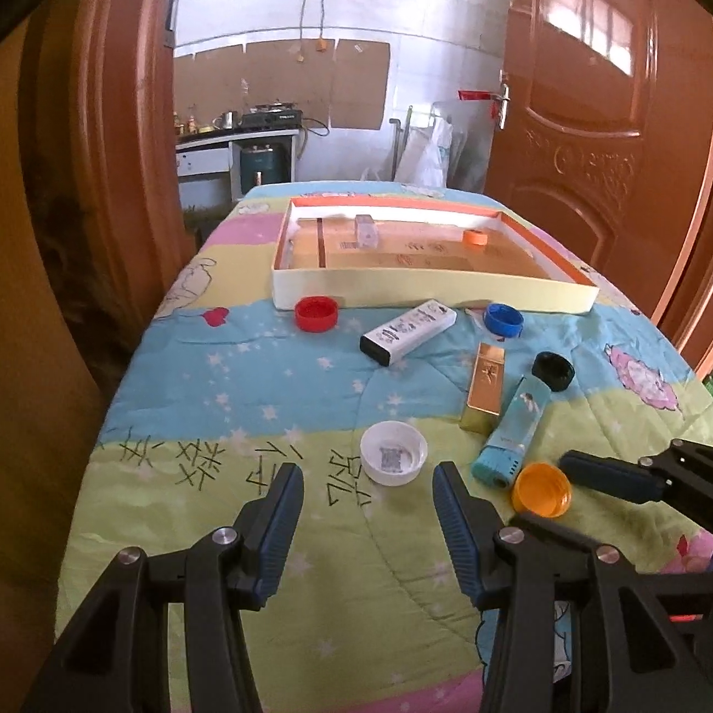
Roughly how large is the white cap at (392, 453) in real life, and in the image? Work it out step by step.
True size ~ 3.0 cm
Edge pixels: (360, 453), (427, 453)
Size in pixels = 427 - 360 = 67 px
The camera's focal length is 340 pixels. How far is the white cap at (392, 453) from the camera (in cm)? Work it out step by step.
Depth = focal length * true size / size in pixels = 340 * 3.0 / 67 = 15.2 cm
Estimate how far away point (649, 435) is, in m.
0.176
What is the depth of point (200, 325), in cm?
21.7
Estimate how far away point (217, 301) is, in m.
0.241
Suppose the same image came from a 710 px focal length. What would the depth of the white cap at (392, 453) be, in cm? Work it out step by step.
Depth = focal length * true size / size in pixels = 710 * 3.0 / 67 = 31.8 cm
